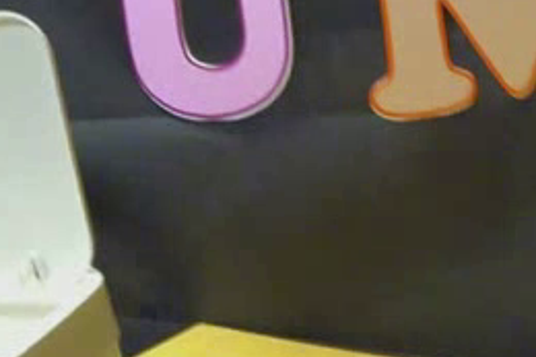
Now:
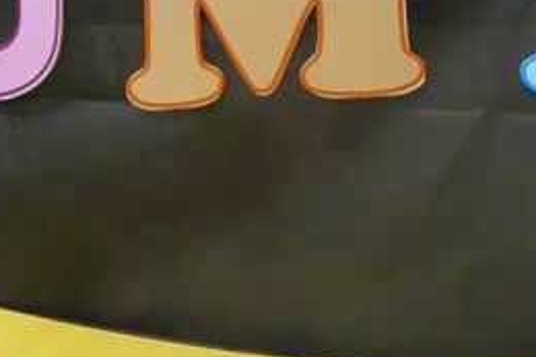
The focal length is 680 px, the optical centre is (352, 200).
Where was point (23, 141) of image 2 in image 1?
[261, 161]
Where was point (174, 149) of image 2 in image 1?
[426, 160]
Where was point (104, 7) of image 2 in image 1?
[333, 14]
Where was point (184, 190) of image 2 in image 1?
[446, 202]
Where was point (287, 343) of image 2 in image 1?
out of view
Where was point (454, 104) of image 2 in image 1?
out of view
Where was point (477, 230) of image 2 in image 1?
out of view
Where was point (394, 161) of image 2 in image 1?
out of view
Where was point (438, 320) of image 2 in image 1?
out of view
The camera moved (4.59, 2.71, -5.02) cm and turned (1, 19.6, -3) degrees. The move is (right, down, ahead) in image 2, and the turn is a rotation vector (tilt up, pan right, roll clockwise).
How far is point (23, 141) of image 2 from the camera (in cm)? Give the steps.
Same point in image 1: (261, 161)
Lens distortion: too large to triangulate
Depth by eye ≈ 79.3 cm
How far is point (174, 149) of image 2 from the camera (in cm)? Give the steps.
Same point in image 1: (426, 160)
Lens distortion: too large to triangulate
Depth by eye ≈ 77.3 cm
